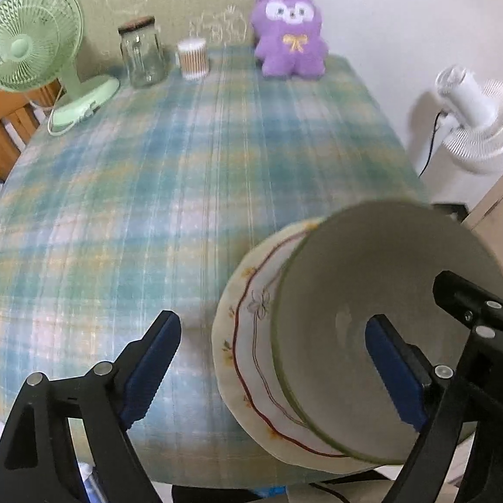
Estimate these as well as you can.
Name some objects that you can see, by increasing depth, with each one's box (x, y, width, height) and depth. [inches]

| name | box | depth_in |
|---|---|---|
| floral plate | [212, 220, 161, 254] | 6.1 |
| glass jar | [118, 16, 49, 72] | 14.1 |

